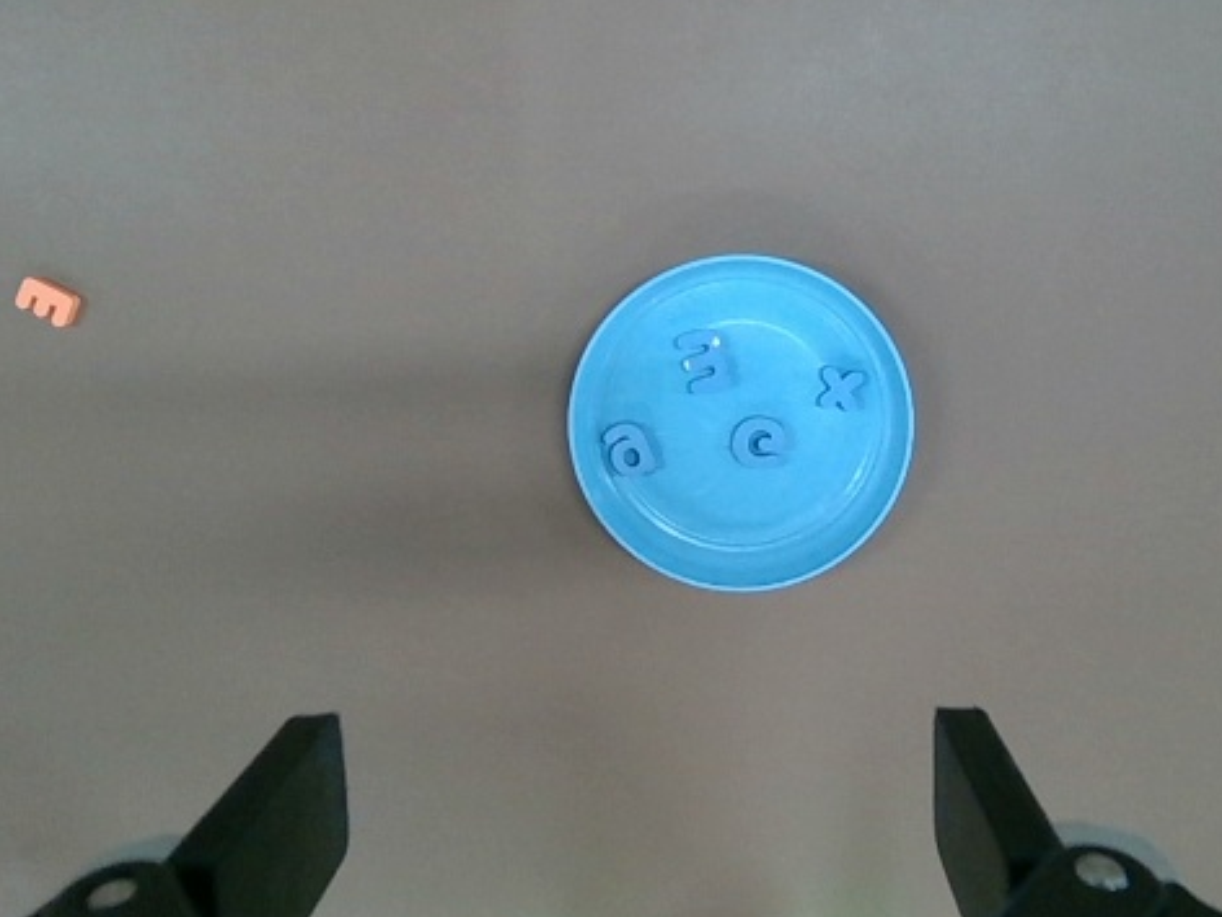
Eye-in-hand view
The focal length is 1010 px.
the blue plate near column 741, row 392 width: 19.8 cm
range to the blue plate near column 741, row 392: 59.1 cm
